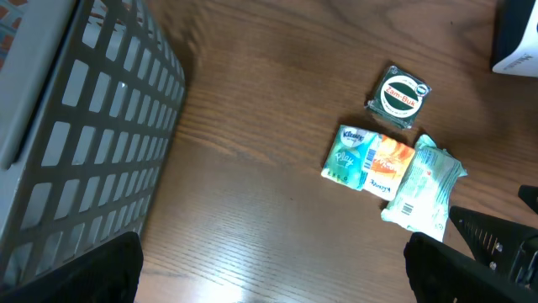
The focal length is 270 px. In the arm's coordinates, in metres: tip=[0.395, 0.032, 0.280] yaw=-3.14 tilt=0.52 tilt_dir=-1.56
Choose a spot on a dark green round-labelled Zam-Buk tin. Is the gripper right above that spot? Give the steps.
Dark green round-labelled Zam-Buk tin: at (402, 92)
Where the gripper would land: (270, 189)
Offset right in the picture ~ 0.172 m
Offset up in the picture ~ 0.133 m
Picture right, in the arm's axes = (cos(yaw), sin(yaw)) = (cos(-3.14), sin(-3.14)) = (-1.000, -0.002)
Picture up, in the arm's axes = (-sin(yaw), cos(yaw)) = (0.002, -1.000)
Move = offset right * picture right + offset up * picture up = 0.172 * (-1.000, -0.002) + 0.133 * (0.002, -1.000) = (-0.172, -0.133) m
Target = tip + move = (0.395, 0.032) + (-0.172, -0.133) = (0.223, -0.101) m
Length of the move = sqrt((-0.172)**2 + (-0.133)**2) = 0.217 m
Lined up (within 0.02 m)? 0.217 >= 0.02, so no
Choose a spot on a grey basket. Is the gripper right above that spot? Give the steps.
Grey basket: at (97, 121)
Where the gripper would land: (270, 189)
Offset right in the picture ~ -0.121 m
Offset up in the picture ~ 0.060 m
Picture right, in the arm's axes = (cos(yaw), sin(yaw)) = (cos(-3.14), sin(-3.14)) = (-1.000, -0.002)
Picture up, in the arm's axes = (-sin(yaw), cos(yaw)) = (0.002, -1.000)
Move = offset right * picture right + offset up * picture up = -0.121 * (-1.000, -0.002) + 0.060 * (0.002, -1.000) = (0.121, -0.060) m
Target = tip + move = (0.395, 0.032) + (0.121, -0.060) = (0.516, -0.028) m
Length of the move = sqrt(0.121**2 + (-0.060)**2) = 0.135 m
Lined up (within 0.02 m)? 0.135 >= 0.02, so no
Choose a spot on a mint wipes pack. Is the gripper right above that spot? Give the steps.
Mint wipes pack: at (356, 144)
Where the gripper would land: (270, 189)
Offset right in the picture ~ 0.106 m
Offset up in the picture ~ 0.061 m
Picture right, in the arm's axes = (cos(yaw), sin(yaw)) = (cos(-3.14), sin(-3.14)) = (-1.000, -0.002)
Picture up, in the arm's axes = (-sin(yaw), cos(yaw)) = (0.002, -1.000)
Move = offset right * picture right + offset up * picture up = 0.106 * (-1.000, -0.002) + 0.061 * (0.002, -1.000) = (-0.106, -0.061) m
Target = tip + move = (0.395, 0.032) + (-0.106, -0.061) = (0.289, -0.029) m
Length of the move = sqrt((-0.106)**2 + (-0.061)**2) = 0.122 m
Lined up (within 0.02 m)? 0.122 >= 0.02, so no
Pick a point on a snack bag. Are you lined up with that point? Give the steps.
Snack bag: at (395, 154)
Where the gripper would land: (270, 189)
Offset right in the picture ~ 0.160 m
Offset up in the picture ~ 0.050 m
Picture right, in the arm's axes = (cos(yaw), sin(yaw)) = (cos(-3.14), sin(-3.14)) = (-1.000, -0.002)
Picture up, in the arm's axes = (-sin(yaw), cos(yaw)) = (0.002, -1.000)
Move = offset right * picture right + offset up * picture up = 0.160 * (-1.000, -0.002) + 0.050 * (0.002, -1.000) = (-0.160, -0.050) m
Target = tip + move = (0.395, 0.032) + (-0.160, -0.050) = (0.235, -0.018) m
Length of the move = sqrt((-0.160)**2 + (-0.050)**2) = 0.168 m
Lined up (within 0.02 m)? 0.168 >= 0.02, so no
